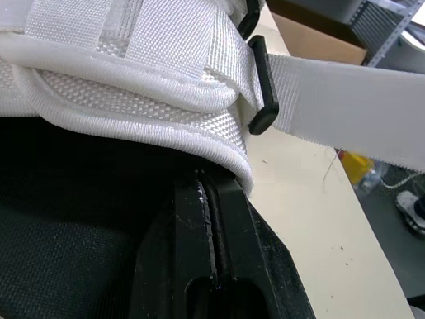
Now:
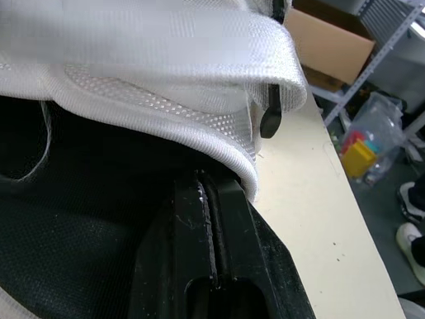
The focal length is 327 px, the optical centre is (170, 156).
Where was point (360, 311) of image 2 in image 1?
[369, 315]
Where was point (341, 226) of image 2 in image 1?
[346, 231]
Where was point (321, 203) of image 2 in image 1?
[325, 208]
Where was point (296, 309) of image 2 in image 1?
on the gripper
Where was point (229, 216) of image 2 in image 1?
on the gripper
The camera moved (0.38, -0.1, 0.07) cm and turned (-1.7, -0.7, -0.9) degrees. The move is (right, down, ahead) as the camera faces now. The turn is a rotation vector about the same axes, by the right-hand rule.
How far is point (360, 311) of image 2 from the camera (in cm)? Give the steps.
In image 1: (369, 315)
Lens distortion: small
With the camera's turn undone = (369, 315) rotated by (1.7, 0.7, 0.9) degrees = (369, 307)
Shift in x = 369 - 360 = 9 px, too small to triangulate
Estimated depth ≈ 11.9 cm
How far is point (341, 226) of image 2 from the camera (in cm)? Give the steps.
In image 1: (346, 231)
Lens distortion: small
With the camera's turn undone = (346, 231) rotated by (1.7, 0.7, 0.9) degrees = (349, 224)
Shift in x = 349 - 341 = 8 px, too small to triangulate
Estimated depth ≈ 14.8 cm
